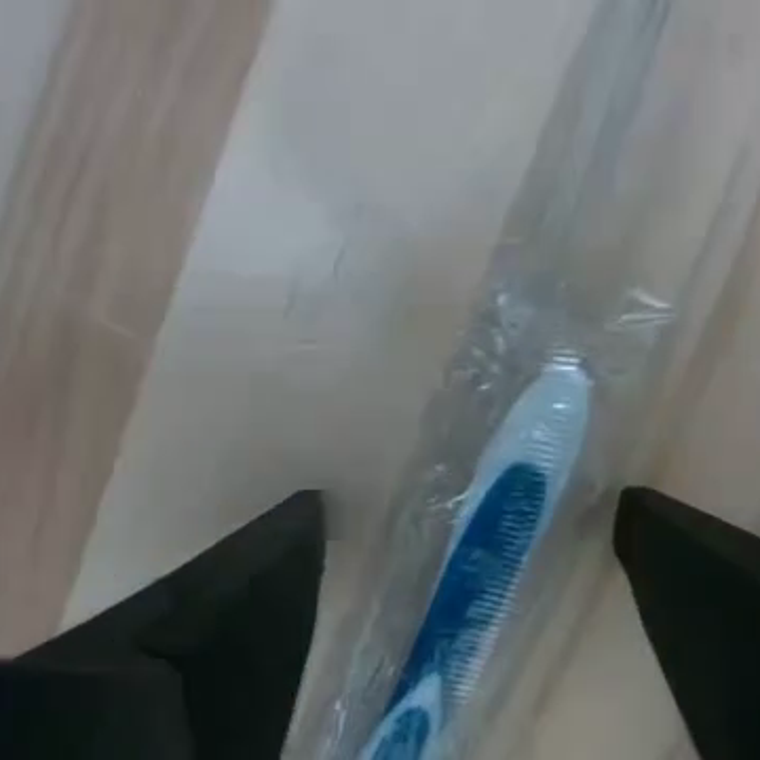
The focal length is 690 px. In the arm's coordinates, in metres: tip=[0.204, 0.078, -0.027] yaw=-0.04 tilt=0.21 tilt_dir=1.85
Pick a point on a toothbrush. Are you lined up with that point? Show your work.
Toothbrush: pixel (528, 461)
Where the gripper would land: (485, 505)
Error right in the image ≈ 0.006 m
Error up in the image ≈ 0.011 m
Image right, in the arm's axes = (cos(yaw), sin(yaw)) = (cos(-0.04), sin(-0.04)) = (0.999, -0.040)
Image up, in the arm's axes = (-sin(yaw), cos(yaw)) = (0.040, 0.999)
Move = error right * image right + error up * image up = 0.006 * (0.999, -0.040) + 0.011 * (0.040, 0.999) = (0.006, 0.011) m
Target = tip + move = (0.204, 0.078) + (0.006, 0.011) = (0.210, 0.089) m
Distance to move = sqrt(0.006^2 + 0.011^2) = 0.013 m
Lined up (within 0.02 m)? 0.013 < 0.02, so yes
